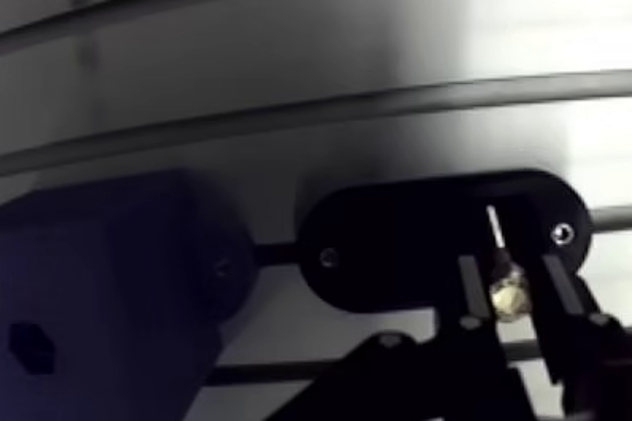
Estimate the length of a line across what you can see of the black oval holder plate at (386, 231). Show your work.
Physical size ≈ 10.2 cm
Edge pixels: (300, 256), (590, 226)
Apparent size = √((590 - 300)² + (256 - 226)²) = 292 px
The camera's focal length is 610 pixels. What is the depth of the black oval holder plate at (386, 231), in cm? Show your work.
Distance from the camera = focal length × physical size / apparent size = 610 × 10.2 / 292 = 21.3 cm
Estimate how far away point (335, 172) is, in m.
0.213
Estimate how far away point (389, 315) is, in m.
0.229
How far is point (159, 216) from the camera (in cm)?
18.6
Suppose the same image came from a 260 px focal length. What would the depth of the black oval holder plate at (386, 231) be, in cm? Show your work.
Distance from the camera = focal length × physical size / apparent size = 260 × 10.2 / 292 = 9.1 cm
